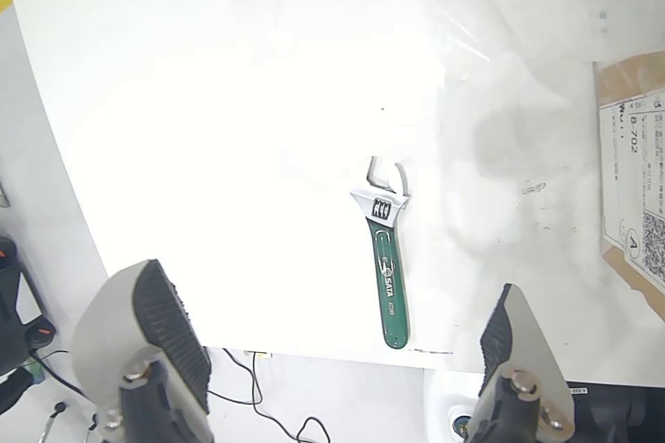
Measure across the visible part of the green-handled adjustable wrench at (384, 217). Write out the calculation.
Physical size: about 13.0 cm
Opposite edges: (371, 157), (407, 321)
Size in pixels = sqrt((407 - 371)^2 + (321 - 157)^2) = 168 px
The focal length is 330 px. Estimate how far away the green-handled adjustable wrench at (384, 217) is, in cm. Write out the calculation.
Distance = focal length * physical size / size in pixels = 330 * 13.0 / 168 = 25.5 cm
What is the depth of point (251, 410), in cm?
133.3
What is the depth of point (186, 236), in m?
0.31
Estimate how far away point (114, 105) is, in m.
0.28
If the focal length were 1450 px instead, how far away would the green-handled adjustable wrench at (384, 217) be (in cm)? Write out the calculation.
Distance = focal length * physical size / size in pixels = 1450 * 13.0 / 168 = 112.2 cm
